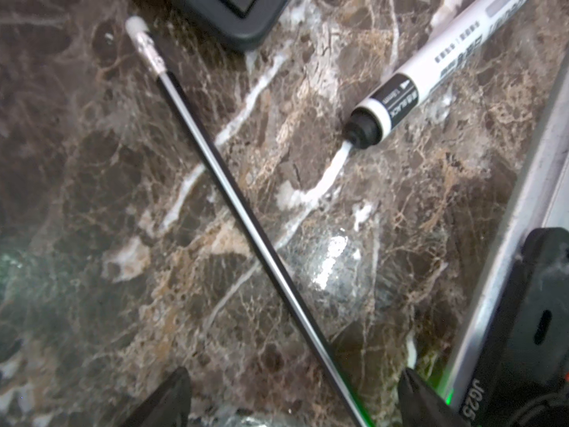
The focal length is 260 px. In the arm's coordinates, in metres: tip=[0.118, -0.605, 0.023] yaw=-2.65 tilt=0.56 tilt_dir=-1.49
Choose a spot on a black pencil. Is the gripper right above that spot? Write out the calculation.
Black pencil: at (251, 226)
Going straight down, the gripper lands at: (286, 368)
Error right in the picture ~ -0.015 m
Error up in the picture ~ 0.053 m
Picture right, in the arm's axes = (cos(yaw), sin(yaw)) = (cos(-2.65), sin(-2.65)) = (-0.882, -0.472)
Picture up, in the arm's axes = (-sin(yaw), cos(yaw)) = (0.472, -0.882)
Move = error right * picture right + error up * picture up = -0.015 * (-0.882, -0.472) + 0.053 * (0.472, -0.882) = (0.038, -0.040) m
Target = tip + move = (0.118, -0.605) + (0.038, -0.040) = (0.156, -0.645) m
Length of the move = sqrt(0.038**2 + (-0.040)**2) = 0.055 m
Lined up (within 0.02 m)? 0.055 >= 0.02, so no
